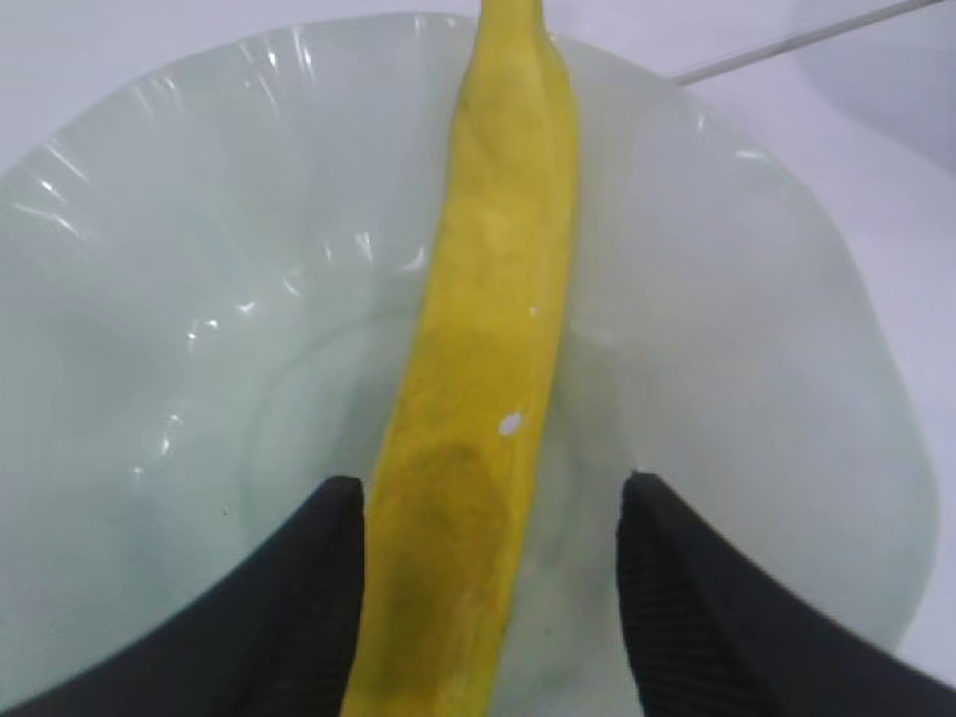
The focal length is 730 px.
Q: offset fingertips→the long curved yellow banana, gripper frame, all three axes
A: It needs 0.1 cm to the left, 0.9 cm up and 5.7 cm forward.
